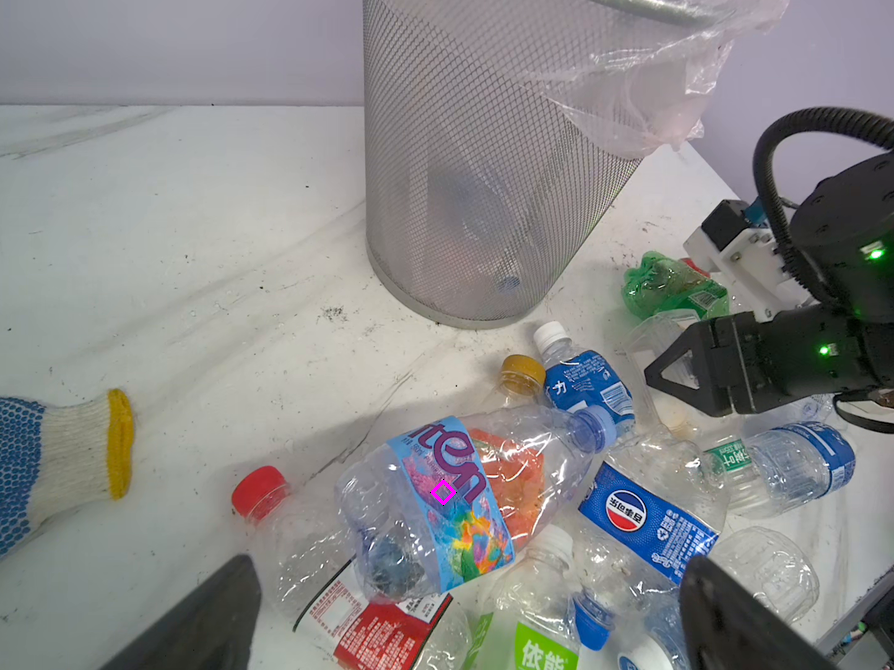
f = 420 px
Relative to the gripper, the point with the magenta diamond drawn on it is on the left.
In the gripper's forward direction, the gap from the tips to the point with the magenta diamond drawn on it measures 12.0cm.
